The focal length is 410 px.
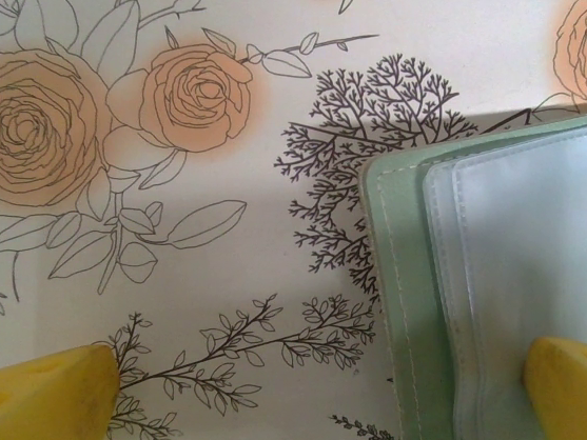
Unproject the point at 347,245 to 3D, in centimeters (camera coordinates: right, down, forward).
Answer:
(1.3, 0.6, 9.8)

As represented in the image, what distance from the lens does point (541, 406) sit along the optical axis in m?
0.080

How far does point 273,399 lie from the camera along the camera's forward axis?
0.326 ft

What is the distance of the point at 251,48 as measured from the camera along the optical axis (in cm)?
9.8

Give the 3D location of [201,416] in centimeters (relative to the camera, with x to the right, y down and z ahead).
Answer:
(-2.2, 4.7, 10.0)

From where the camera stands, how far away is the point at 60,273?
0.101 meters

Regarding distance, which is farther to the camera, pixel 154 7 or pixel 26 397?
pixel 154 7

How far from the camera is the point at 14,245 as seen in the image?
10.2 centimetres

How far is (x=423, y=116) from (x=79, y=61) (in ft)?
0.275

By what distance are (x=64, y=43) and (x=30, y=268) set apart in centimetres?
5.5

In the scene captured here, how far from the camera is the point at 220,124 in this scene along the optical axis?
0.099 meters

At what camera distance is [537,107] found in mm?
95

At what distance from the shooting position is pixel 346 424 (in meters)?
0.098

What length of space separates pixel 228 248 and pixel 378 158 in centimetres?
4.1

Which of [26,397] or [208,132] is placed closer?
[26,397]

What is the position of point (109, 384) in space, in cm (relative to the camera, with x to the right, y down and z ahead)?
(-4.0, 3.5, 9.0)

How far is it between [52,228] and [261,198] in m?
0.051

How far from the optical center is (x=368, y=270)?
98 mm

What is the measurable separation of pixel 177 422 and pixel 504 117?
10.8 cm

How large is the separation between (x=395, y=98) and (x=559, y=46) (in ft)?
0.136
